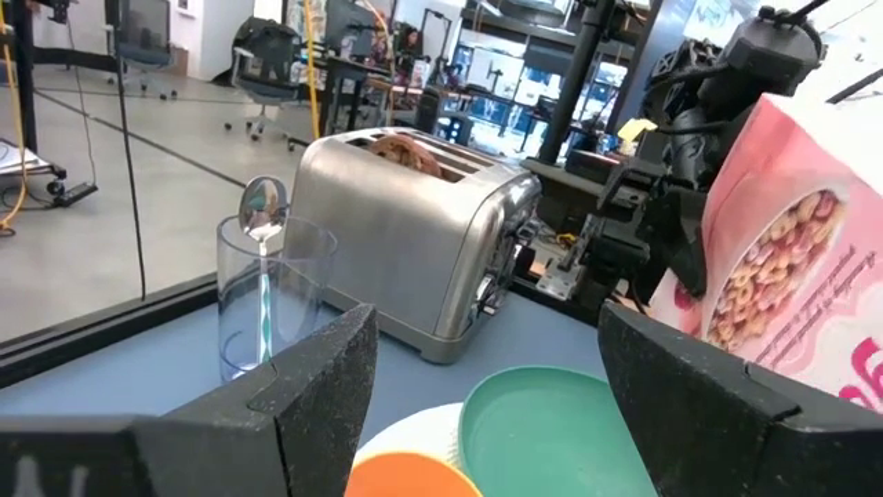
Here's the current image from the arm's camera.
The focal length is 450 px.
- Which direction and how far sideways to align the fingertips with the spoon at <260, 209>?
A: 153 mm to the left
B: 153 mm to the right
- A
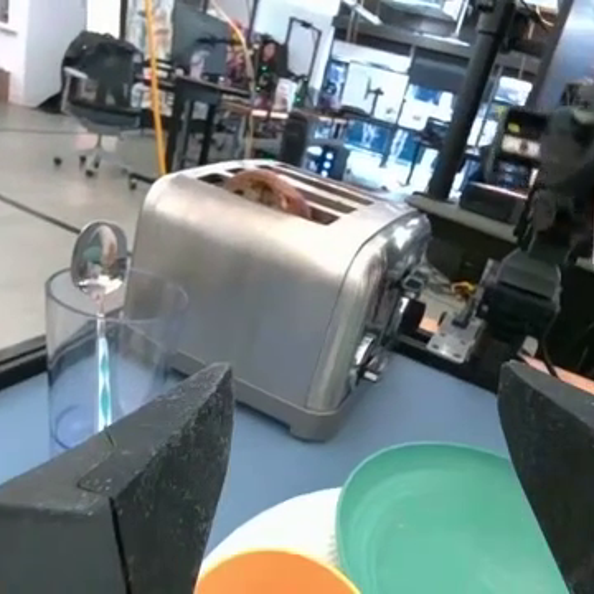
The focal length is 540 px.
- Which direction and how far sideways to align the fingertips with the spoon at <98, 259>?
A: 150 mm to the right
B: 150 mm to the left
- B
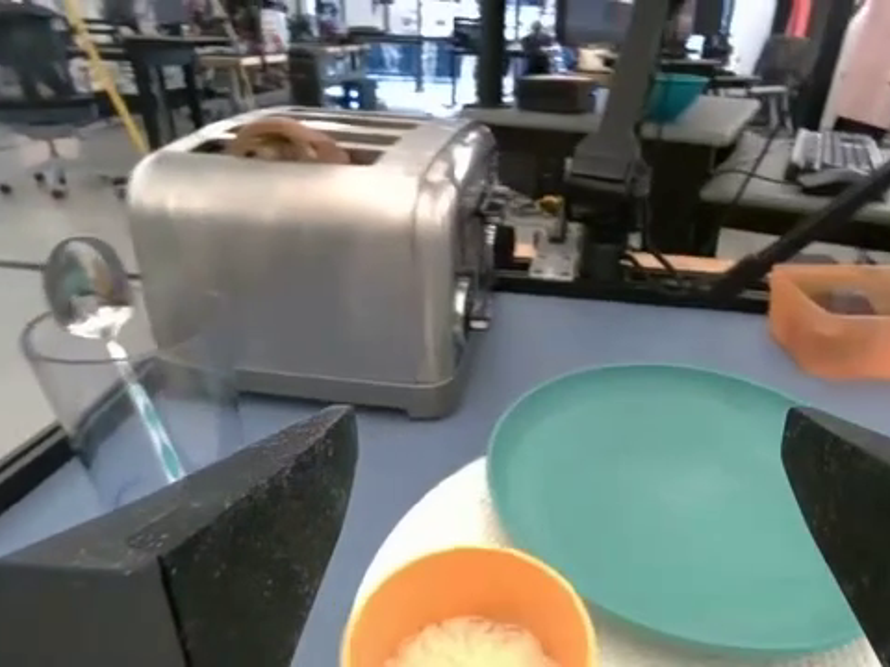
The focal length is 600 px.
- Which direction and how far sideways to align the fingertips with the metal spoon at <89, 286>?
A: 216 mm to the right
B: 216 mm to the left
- B
